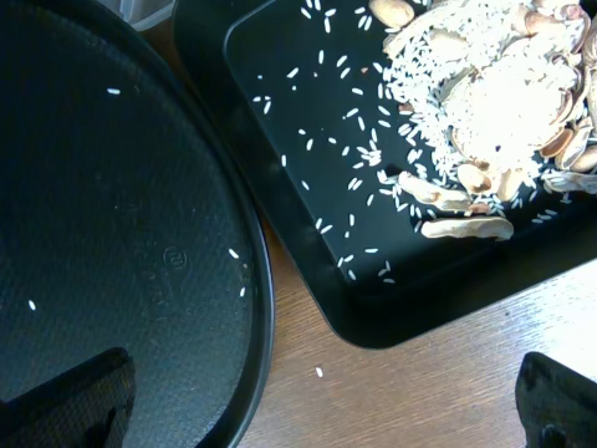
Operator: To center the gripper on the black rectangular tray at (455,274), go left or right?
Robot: Right.
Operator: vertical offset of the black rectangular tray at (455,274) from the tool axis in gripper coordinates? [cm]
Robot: Down: 4.7cm.
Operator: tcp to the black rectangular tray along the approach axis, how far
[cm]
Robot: 11.9cm.
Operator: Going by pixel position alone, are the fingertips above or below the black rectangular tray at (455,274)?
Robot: Below.
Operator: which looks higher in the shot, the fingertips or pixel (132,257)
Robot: Pixel (132,257).
